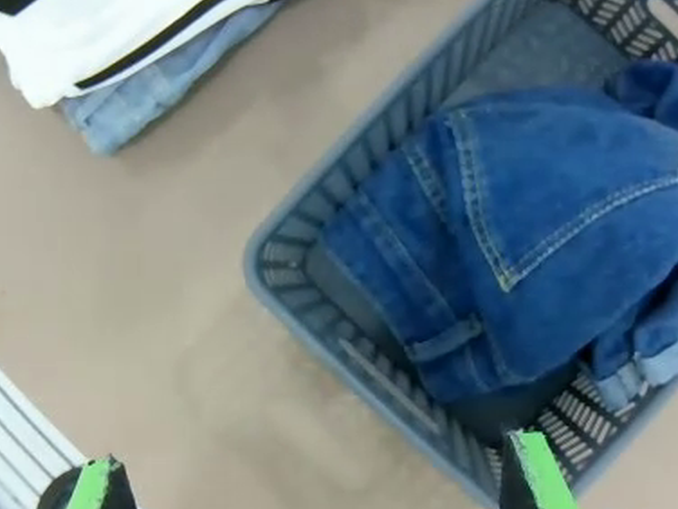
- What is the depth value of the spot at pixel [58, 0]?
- Approx. 0.427 m.
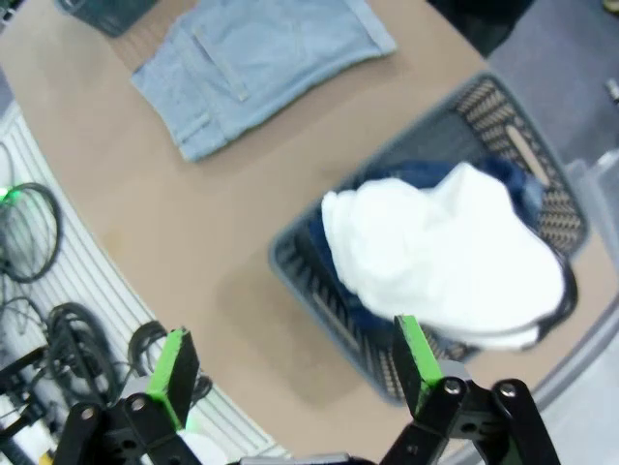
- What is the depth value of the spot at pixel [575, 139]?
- Approx. 1.227 m.
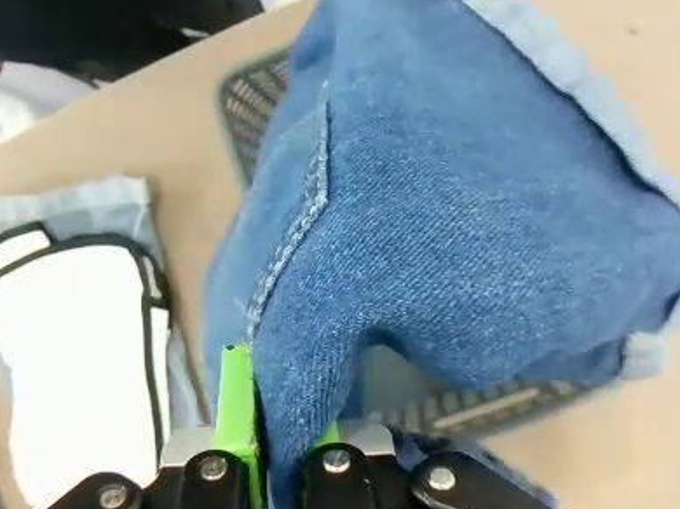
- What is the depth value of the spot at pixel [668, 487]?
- Approx. 0.526 m.
